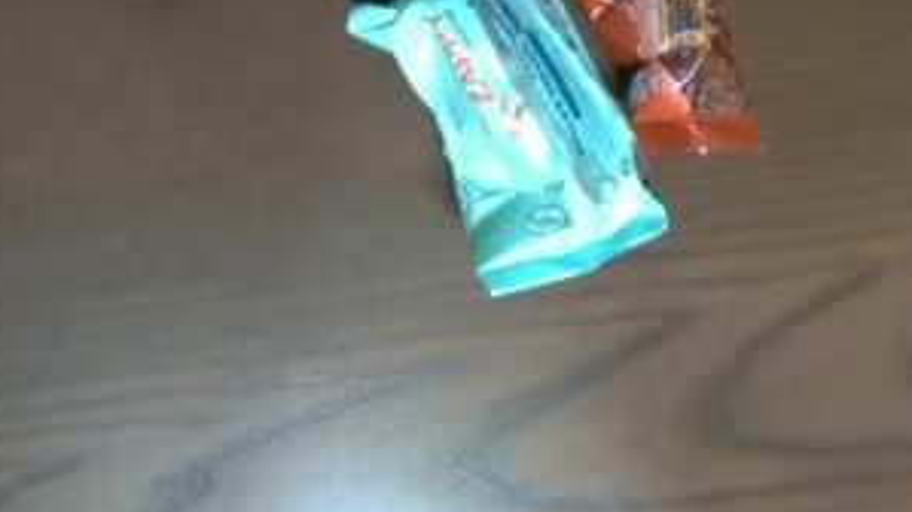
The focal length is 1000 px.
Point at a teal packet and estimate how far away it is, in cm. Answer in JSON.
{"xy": [477, 32], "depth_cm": 30.2}
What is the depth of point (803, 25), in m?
0.378
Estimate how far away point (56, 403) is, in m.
0.323
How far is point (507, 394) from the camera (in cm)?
36.3
